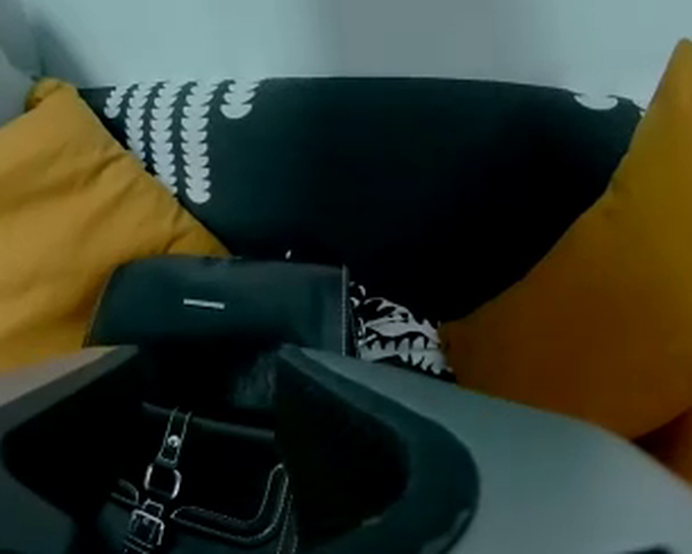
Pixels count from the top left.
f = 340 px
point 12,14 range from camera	26 cm.
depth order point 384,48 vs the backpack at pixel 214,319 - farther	Point 384,48.
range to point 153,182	40 cm.
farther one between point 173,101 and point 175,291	Point 173,101.
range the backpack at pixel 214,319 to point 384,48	32 cm.
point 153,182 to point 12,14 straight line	42 cm.
